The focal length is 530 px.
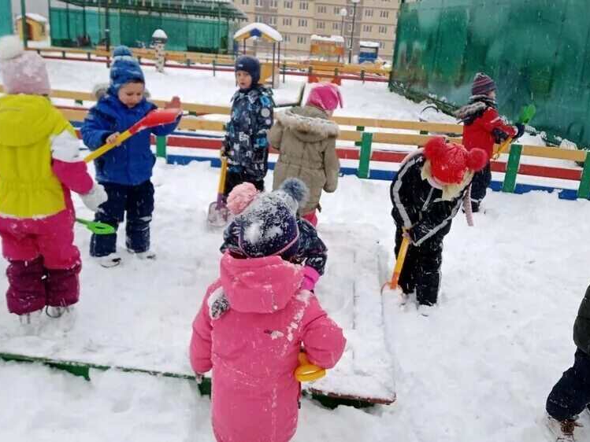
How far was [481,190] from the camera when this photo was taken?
633 centimetres

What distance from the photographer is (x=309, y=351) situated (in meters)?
2.00

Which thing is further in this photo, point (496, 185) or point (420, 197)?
point (496, 185)

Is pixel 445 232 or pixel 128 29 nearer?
pixel 445 232

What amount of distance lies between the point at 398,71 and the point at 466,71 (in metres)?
6.72

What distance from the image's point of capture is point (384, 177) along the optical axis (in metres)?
7.56

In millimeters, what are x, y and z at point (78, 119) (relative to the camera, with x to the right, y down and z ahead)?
(-3535, -1665, 8621)

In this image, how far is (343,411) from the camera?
2.84 metres

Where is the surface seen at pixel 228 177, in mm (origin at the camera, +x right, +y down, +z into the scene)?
(-665, -434, 5233)

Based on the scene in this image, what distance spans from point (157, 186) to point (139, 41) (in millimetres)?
27722

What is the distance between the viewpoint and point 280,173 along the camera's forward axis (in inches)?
172

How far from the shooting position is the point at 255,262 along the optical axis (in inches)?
71.1

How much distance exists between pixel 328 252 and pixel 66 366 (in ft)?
8.10

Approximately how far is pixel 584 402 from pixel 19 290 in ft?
10.5

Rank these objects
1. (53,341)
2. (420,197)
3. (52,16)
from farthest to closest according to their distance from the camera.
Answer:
(52,16)
(420,197)
(53,341)

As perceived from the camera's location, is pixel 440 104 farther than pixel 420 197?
Yes

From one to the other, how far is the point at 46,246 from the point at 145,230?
131cm

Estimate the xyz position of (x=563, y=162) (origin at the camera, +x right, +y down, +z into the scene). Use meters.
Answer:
(5.03, -1.10, 9.80)

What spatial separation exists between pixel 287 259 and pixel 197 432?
1.17 meters

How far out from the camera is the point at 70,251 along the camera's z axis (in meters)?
3.19

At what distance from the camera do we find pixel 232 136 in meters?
4.97

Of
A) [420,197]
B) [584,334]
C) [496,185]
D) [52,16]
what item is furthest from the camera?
[52,16]

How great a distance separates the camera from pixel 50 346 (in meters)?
3.04
